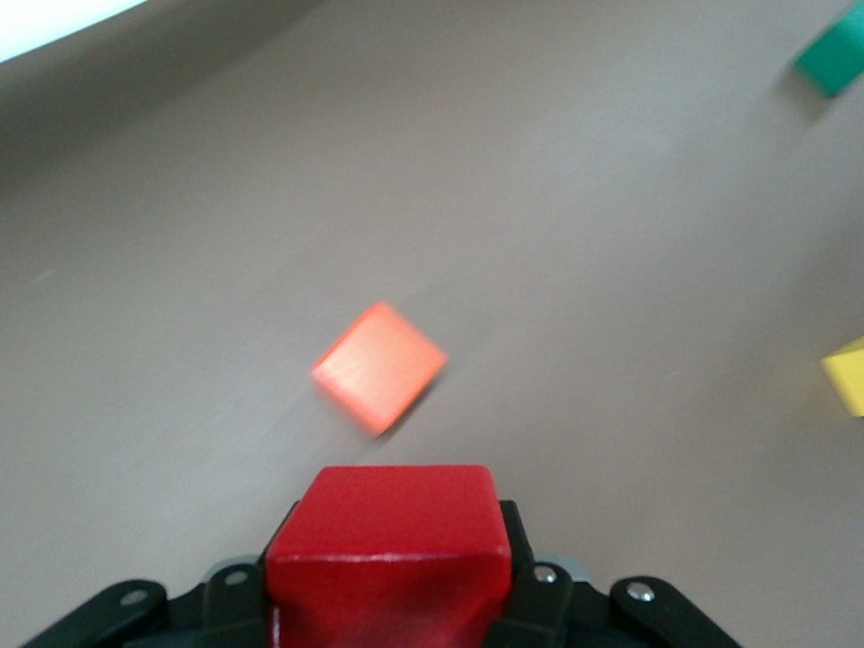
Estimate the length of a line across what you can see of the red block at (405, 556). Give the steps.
True size ~ 5.2 cm
Endpoints: (266, 556), (509, 556)
Size in pixels = 509 - 266 = 243 px
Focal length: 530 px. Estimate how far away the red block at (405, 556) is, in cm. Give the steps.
Depth = focal length * true size / size in pixels = 530 * 5.2 / 243 = 11.3 cm
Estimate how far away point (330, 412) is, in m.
0.314
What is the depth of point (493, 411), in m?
0.336
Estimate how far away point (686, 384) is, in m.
0.373
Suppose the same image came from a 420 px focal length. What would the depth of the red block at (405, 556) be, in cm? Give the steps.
Depth = focal length * true size / size in pixels = 420 * 5.2 / 243 = 9.0 cm
